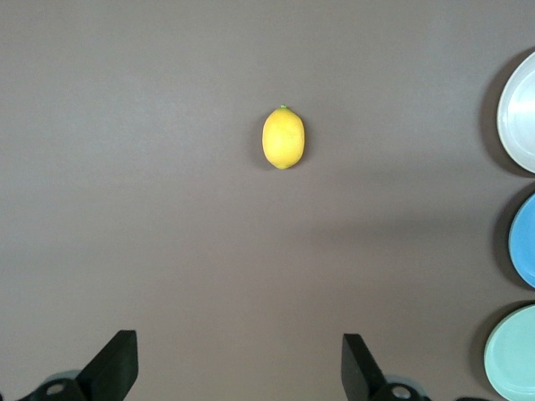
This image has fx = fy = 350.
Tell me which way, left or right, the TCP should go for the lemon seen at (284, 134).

Right, no doubt.

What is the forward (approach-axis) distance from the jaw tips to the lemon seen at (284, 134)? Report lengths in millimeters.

Something like 345 millimeters.

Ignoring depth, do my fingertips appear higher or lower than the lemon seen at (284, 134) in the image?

The fingertips are lower in the image.

